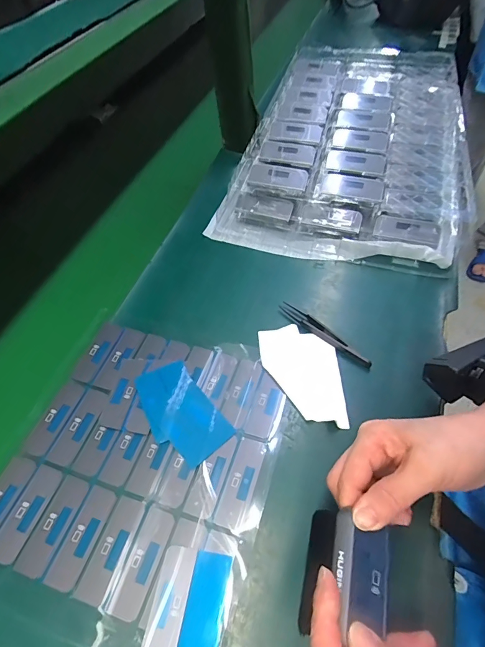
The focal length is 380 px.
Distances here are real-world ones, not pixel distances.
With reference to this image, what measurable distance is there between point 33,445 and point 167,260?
0.814 feet

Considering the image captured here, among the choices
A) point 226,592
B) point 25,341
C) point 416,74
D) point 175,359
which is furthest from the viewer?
point 416,74

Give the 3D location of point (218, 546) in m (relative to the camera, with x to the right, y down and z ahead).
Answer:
(-0.018, 0.168, 0.286)

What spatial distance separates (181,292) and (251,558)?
27.5 cm

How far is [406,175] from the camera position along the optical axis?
0.505 meters

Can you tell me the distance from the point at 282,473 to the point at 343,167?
387mm

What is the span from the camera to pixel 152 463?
12.80 inches

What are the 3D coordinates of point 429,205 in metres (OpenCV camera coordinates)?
(0.232, -0.147, 0.464)

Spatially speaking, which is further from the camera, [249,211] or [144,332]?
[249,211]

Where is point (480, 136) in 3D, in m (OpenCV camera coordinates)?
(0.765, -0.599, 1.192)

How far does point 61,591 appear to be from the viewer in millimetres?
275

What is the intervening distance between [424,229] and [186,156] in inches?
14.12

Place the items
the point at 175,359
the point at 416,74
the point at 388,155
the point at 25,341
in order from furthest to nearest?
the point at 416,74, the point at 388,155, the point at 25,341, the point at 175,359

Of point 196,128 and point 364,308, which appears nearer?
point 364,308

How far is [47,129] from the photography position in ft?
2.310

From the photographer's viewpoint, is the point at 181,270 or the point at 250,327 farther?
the point at 181,270

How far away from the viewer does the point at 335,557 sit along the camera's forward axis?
0.739 ft

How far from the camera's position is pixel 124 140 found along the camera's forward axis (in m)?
0.741

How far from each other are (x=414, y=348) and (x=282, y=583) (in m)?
0.241

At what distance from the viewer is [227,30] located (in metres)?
0.471

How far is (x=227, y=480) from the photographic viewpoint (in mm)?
314

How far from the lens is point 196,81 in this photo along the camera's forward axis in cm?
57.0

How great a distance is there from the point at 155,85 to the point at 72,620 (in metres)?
0.706
